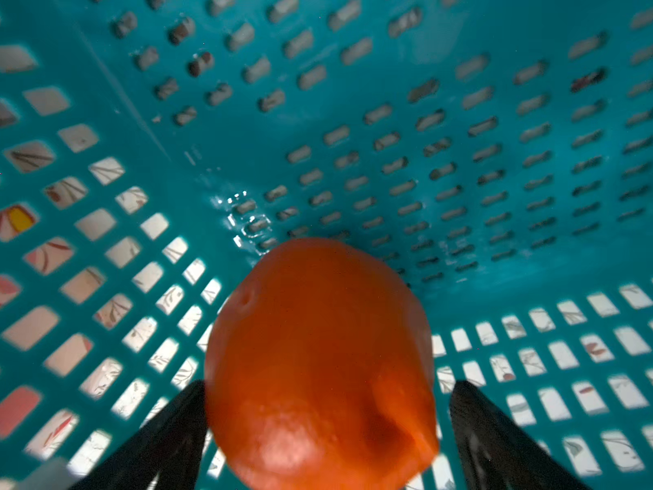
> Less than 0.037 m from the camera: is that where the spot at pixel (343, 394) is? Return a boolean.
false
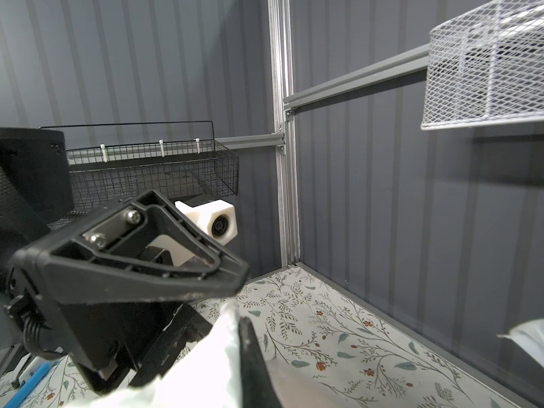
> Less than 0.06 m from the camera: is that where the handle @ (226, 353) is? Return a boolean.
false
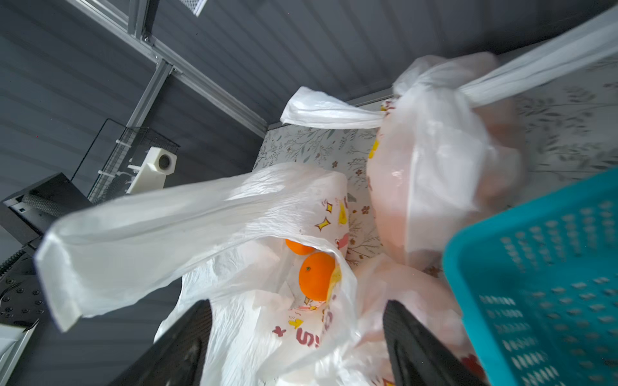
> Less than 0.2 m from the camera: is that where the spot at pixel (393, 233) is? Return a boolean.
false
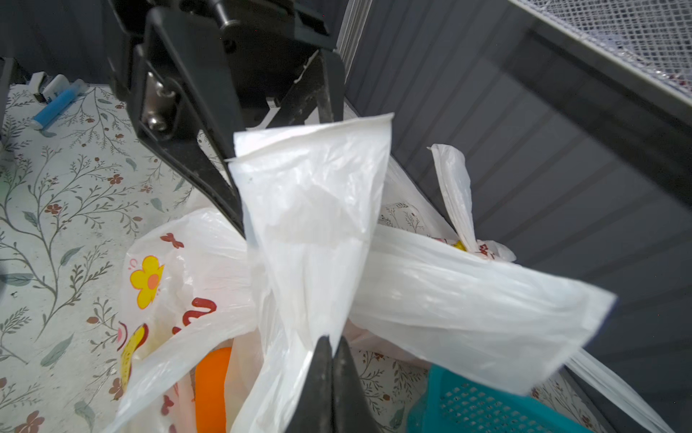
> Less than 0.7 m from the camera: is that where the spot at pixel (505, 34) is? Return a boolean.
true
